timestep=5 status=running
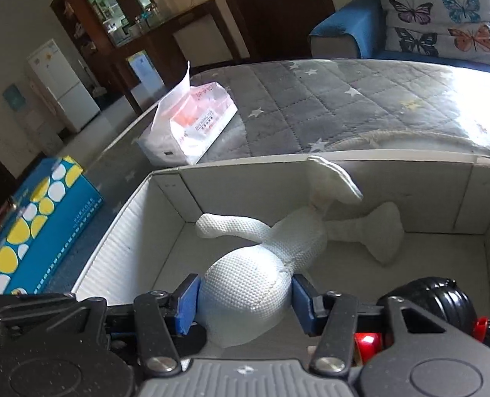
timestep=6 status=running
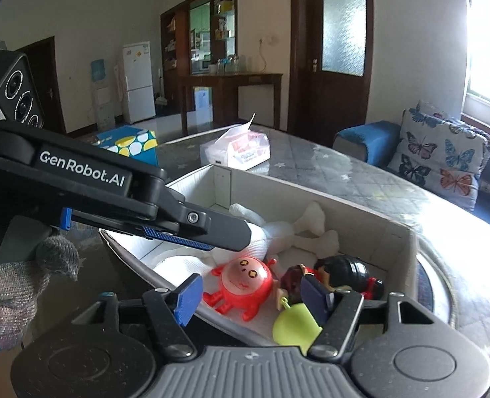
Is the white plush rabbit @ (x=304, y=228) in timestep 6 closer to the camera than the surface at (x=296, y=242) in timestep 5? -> Nope.
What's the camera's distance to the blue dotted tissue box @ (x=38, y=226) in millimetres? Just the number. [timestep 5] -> 294
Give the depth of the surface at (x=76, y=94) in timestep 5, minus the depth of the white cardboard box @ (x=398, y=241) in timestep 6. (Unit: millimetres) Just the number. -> 2989
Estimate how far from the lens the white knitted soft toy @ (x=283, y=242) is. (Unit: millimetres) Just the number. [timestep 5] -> 147
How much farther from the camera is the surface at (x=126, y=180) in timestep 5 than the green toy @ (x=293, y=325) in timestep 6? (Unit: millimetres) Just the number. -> 244
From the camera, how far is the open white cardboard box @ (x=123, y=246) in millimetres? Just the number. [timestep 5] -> 211
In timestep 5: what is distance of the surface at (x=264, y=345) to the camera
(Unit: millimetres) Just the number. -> 171
